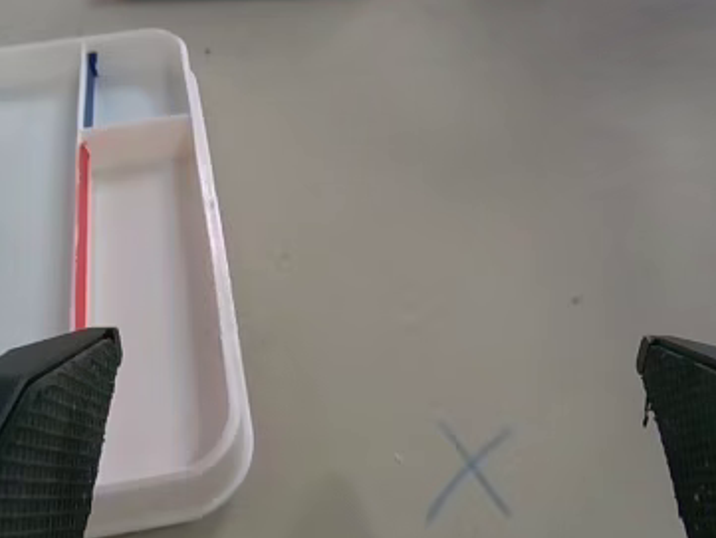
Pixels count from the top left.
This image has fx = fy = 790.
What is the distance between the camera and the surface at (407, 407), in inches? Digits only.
8.4
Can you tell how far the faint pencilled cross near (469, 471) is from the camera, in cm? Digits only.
20.0
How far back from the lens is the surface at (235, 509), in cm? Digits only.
19.4
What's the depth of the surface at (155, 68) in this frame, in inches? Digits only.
11.9
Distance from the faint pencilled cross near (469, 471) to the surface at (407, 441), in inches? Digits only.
0.7
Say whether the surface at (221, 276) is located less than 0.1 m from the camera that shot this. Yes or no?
no
